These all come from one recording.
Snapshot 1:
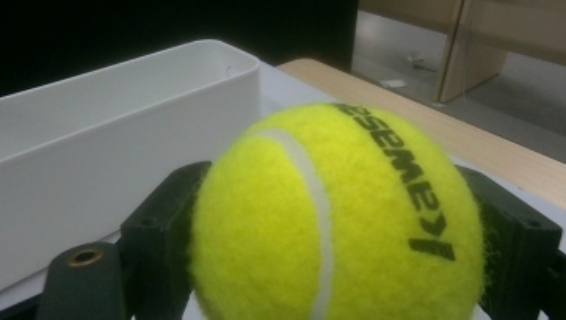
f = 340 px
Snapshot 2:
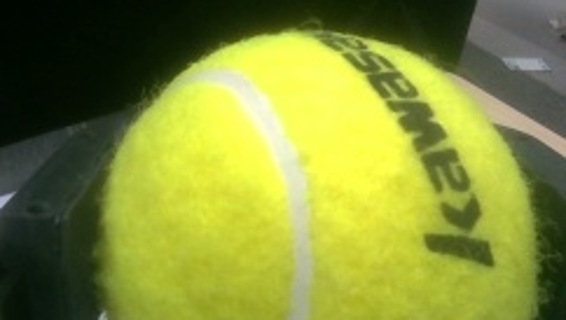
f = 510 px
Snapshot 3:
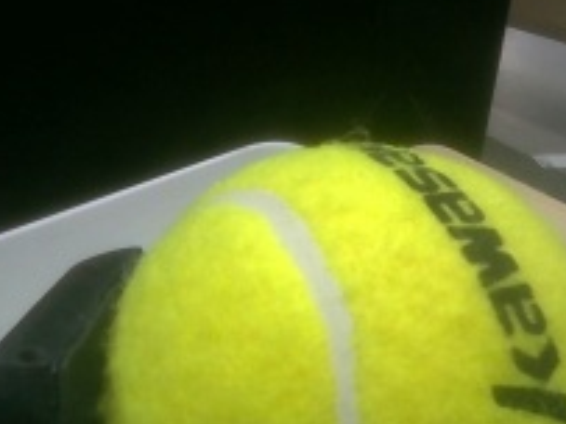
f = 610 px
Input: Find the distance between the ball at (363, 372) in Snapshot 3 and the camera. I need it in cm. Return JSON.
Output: {"value_cm": 5.5}
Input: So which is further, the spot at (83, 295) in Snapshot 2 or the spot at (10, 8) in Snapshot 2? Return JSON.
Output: {"value": "spot at (10, 8) in Snapshot 2"}
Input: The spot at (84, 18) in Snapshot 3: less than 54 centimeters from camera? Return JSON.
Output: {"value": false}
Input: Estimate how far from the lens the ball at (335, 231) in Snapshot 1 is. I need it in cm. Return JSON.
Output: {"value_cm": 5.6}
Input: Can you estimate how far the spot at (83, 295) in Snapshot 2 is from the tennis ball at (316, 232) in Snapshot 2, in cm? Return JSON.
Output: {"value_cm": 3.8}
